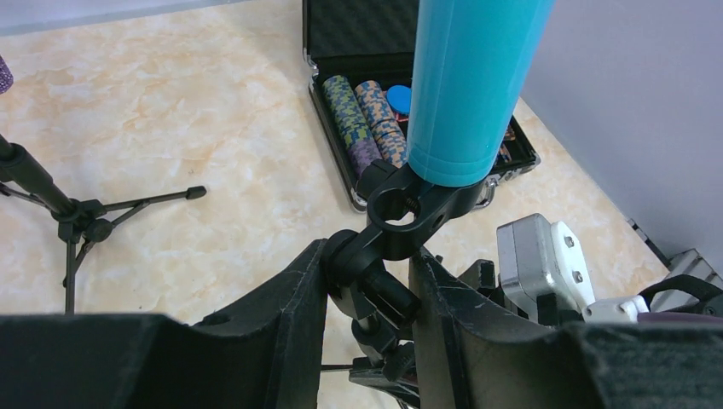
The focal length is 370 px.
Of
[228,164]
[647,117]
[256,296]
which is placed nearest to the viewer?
[256,296]

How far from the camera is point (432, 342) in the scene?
0.086m

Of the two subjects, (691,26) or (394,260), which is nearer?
(394,260)

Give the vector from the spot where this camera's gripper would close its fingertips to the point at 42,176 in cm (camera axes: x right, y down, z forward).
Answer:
(-23.7, -3.9, 11.6)

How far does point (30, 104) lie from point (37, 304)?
23.8 centimetres

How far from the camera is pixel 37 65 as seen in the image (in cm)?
44.2

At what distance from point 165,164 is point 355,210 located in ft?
0.760

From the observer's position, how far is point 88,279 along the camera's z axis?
356 millimetres

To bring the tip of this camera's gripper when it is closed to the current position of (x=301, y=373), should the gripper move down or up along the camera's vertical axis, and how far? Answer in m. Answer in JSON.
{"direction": "down", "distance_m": 0.020}

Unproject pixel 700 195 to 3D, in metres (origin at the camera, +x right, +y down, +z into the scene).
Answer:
(0.513, -0.014, 0.561)

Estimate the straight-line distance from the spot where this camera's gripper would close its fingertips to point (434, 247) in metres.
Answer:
0.339

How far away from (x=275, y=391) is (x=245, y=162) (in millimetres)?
425

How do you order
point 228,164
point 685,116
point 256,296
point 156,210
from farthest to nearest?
point 685,116
point 228,164
point 156,210
point 256,296

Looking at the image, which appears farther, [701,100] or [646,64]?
[646,64]

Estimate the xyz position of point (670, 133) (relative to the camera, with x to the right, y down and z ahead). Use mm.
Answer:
(466, -110, 560)

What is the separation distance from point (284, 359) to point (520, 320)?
0.153 ft

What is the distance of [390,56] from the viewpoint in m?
0.553

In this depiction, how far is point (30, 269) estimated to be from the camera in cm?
34.8

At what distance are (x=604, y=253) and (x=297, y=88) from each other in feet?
1.691

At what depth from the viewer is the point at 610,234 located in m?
0.567

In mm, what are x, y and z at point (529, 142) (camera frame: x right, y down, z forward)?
(247, -94, 558)

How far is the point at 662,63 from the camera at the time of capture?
0.535 m

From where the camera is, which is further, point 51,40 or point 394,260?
point 51,40

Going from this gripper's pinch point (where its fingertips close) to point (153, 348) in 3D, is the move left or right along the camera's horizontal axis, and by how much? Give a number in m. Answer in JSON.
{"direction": "left", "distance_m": 0.020}

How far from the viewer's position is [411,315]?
109mm

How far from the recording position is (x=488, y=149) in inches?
4.57

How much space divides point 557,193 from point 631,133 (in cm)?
17.4
